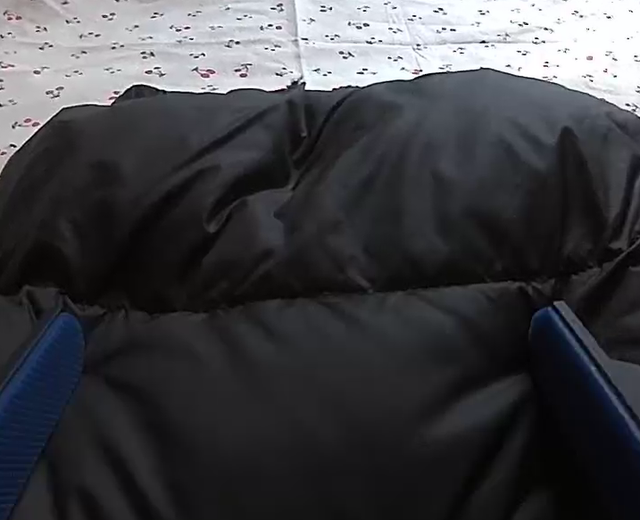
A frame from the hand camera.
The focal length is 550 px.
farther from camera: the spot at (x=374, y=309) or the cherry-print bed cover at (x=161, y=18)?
The cherry-print bed cover at (x=161, y=18)
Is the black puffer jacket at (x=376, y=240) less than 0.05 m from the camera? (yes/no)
No
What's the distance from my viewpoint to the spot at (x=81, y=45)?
0.371 m
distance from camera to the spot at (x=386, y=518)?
0.098 m
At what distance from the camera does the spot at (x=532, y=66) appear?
0.393 m
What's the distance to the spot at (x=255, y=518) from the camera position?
0.097 m
